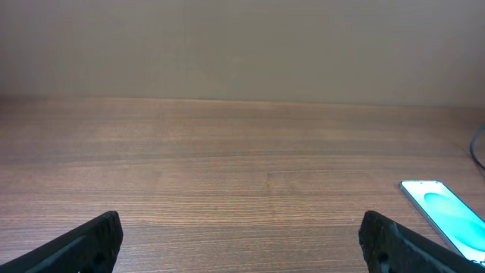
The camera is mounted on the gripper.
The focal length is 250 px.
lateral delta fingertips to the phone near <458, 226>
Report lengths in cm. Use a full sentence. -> Lining my fingers up with the phone near <458, 226> takes a sideways move of 27.7 centimeters to the right.
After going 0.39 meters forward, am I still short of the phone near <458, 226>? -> No
